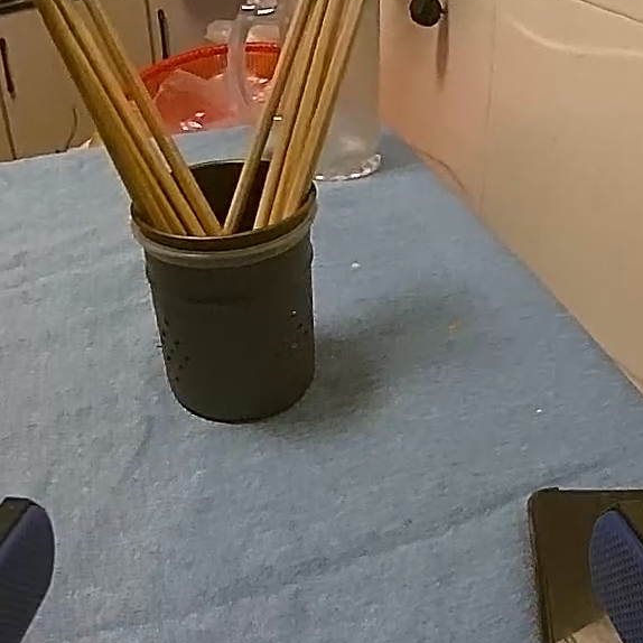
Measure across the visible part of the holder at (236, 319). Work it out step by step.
Physical span ≈ 7.0 cm
Edges: (157, 323), (313, 300)
Apparent span = sqrt((313 - 157)^2 + (323 - 300)^2) = 158 px
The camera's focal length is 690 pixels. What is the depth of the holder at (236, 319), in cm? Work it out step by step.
Distance from the camera = focal length * physical span / apparent span = 690 * 7.0 / 158 = 30.6 cm
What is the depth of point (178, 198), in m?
0.299
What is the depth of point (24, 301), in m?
0.409
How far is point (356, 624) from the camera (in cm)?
23.0
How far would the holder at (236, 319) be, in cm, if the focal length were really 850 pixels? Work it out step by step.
Distance from the camera = focal length * physical span / apparent span = 850 * 7.0 / 158 = 37.7 cm
